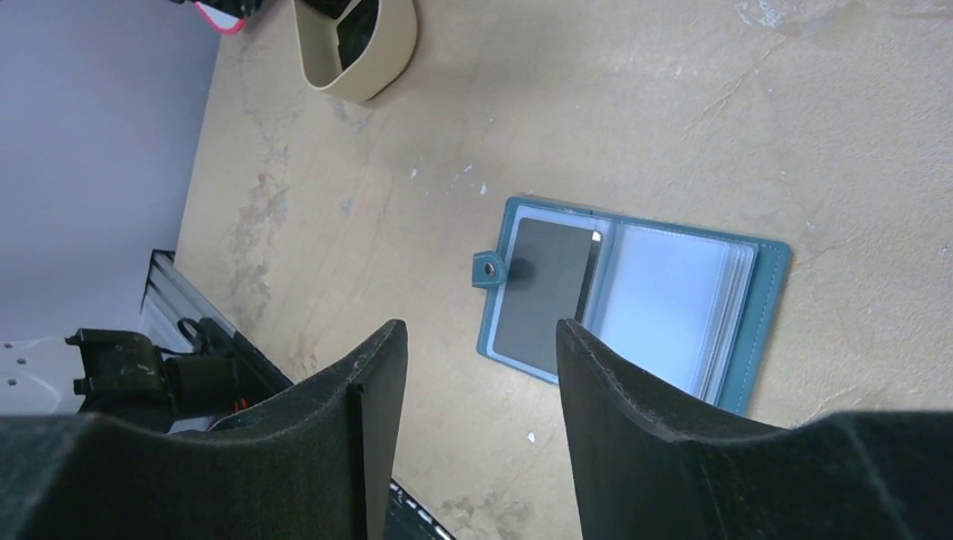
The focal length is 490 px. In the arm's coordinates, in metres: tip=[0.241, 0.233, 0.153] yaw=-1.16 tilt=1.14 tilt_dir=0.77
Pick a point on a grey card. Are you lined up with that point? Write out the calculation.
Grey card: at (547, 295)
Going straight down, the gripper lands at: (641, 331)
Error right in the picture ≈ -0.055 m
Error up in the picture ≈ 0.022 m
Picture right, in the arm's axes = (cos(yaw), sin(yaw)) = (cos(-1.16), sin(-1.16)) = (0.399, -0.917)
Picture up, in the arm's axes = (-sin(yaw), cos(yaw)) = (0.917, 0.399)
Move = error right × picture right + error up × picture up = -0.055 × (0.399, -0.917) + 0.022 × (0.917, 0.399) = (-0.002, 0.059) m
Goal = tip + move = (0.241, 0.233) + (-0.002, 0.059) = (0.239, 0.292) m
Length of the move = √((-0.002)² + 0.059²) = 0.059 m
Lined up (within 0.02 m)? 0.059 ≥ 0.02, so no
